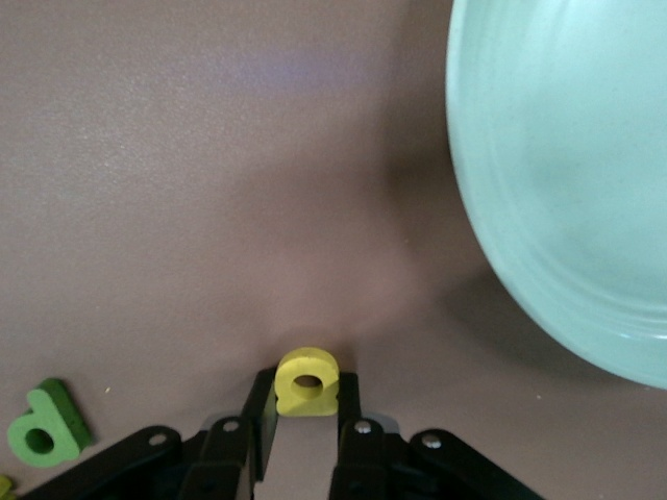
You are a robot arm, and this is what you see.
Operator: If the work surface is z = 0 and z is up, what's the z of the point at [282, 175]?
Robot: Approximately 0.0 cm.
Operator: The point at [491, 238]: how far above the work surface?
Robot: Approximately 2.8 cm.
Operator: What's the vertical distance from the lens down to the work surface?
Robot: Approximately 14.0 cm.
